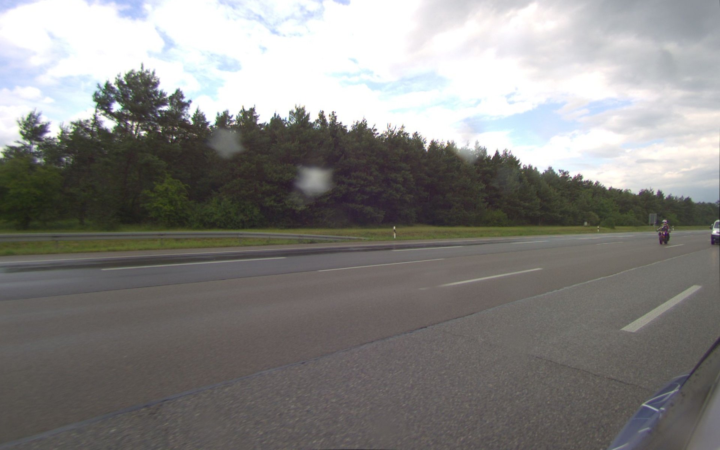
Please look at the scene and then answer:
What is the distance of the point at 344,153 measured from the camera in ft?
136

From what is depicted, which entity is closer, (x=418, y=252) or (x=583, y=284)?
(x=583, y=284)

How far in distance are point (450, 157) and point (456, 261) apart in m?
53.3

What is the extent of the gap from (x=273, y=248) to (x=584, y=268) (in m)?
13.0

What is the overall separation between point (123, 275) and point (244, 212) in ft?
80.8

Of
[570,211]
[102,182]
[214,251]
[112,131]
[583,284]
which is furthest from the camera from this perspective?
[570,211]

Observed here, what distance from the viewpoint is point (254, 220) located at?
33480 mm

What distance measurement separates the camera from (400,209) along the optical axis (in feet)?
150

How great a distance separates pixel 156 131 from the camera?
33.2 metres

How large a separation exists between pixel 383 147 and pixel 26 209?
33.0m

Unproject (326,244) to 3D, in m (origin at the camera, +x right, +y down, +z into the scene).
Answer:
(-1.66, 1.31, 21.42)

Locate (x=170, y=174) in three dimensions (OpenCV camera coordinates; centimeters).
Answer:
(-1669, -399, 3367)

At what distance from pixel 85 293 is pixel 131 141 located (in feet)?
90.6

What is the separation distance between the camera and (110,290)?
7.35 metres

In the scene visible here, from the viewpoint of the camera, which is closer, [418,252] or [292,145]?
[418,252]

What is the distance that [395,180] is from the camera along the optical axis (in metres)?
52.6

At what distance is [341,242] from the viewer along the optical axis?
23.9m

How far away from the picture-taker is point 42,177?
26.2 m

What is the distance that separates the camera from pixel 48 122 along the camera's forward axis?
132 ft

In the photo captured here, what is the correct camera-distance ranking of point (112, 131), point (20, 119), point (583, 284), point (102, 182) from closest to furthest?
point (583, 284), point (102, 182), point (112, 131), point (20, 119)

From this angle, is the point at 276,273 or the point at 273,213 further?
the point at 273,213

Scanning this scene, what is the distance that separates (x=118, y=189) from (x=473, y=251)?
27.8m

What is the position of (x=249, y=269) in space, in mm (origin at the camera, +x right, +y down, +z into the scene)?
(-3016, 1335, 10580)
